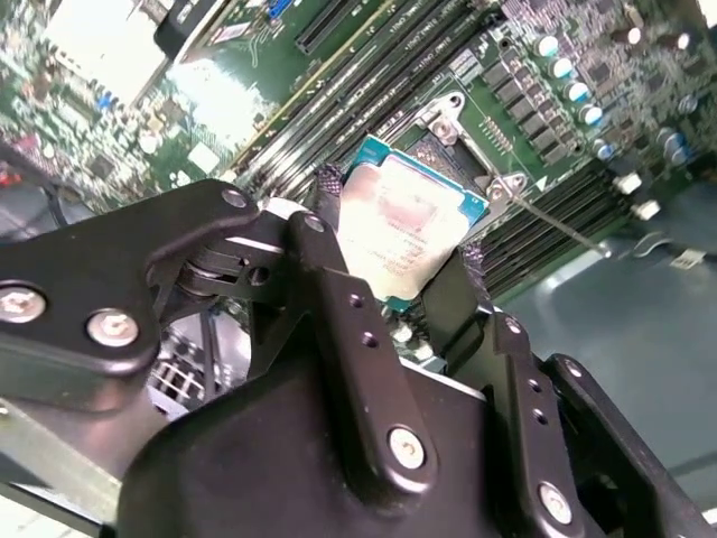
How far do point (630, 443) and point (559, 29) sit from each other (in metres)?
0.181

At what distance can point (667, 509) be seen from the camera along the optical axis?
0.261 ft

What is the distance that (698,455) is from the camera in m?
0.153

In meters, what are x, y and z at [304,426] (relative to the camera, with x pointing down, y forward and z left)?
(0.024, 0.065, 0.008)

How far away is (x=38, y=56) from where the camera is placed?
0.697ft

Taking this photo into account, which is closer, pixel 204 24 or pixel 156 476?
pixel 156 476

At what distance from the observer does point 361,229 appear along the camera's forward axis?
144 mm

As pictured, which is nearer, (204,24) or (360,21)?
(204,24)

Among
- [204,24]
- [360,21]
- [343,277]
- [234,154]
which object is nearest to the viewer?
[343,277]

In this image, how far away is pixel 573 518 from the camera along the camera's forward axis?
0.215 feet

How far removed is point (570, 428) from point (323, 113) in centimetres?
17.4

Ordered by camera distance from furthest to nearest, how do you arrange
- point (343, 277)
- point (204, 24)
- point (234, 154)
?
point (234, 154)
point (204, 24)
point (343, 277)

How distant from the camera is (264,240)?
0.341ft

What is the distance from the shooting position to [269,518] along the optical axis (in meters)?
0.052

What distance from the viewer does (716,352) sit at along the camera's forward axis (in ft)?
0.572

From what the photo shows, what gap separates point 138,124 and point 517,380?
0.728 feet

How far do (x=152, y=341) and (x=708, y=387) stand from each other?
0.197 m

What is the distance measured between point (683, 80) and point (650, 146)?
3.2 cm

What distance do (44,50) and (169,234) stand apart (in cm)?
19.8

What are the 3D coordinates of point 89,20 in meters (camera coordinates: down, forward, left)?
(-0.110, 0.196, 0.120)

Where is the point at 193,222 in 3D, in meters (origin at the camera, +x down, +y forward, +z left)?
(-0.009, 0.089, 0.033)

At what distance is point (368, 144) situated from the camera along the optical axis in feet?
0.443

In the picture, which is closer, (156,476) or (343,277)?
(156,476)
